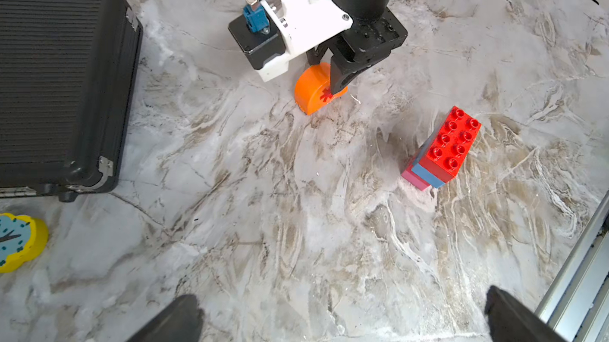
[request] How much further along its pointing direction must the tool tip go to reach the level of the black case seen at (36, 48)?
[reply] about 22.9 cm
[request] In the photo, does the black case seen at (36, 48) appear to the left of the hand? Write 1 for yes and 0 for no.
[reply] 1
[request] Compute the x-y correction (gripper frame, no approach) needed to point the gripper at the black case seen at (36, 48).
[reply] 29.9 cm to the left / 3.7 cm up
